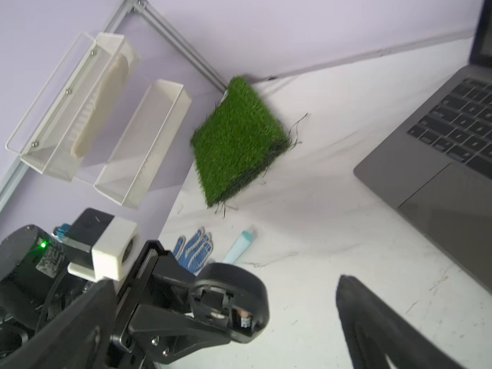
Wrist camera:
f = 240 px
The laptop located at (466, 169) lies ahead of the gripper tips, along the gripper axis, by 7.6 in.
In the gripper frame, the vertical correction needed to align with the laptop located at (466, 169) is 2.2 in down.
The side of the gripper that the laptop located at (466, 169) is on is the right.
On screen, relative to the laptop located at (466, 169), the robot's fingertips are lower.
